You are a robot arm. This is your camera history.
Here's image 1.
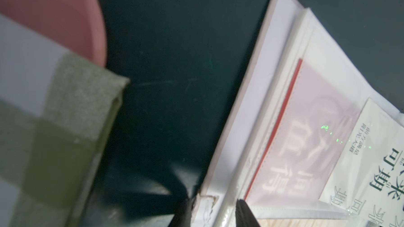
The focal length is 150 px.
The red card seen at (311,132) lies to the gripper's right.
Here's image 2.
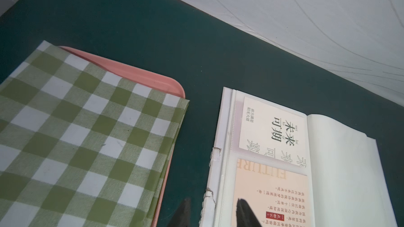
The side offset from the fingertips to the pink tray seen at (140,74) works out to 12.6 cm left.
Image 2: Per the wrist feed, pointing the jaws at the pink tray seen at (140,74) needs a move up.
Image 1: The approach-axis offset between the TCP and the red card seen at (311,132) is 3.6 cm.
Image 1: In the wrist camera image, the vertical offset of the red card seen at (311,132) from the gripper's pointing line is 3.1 cm up.
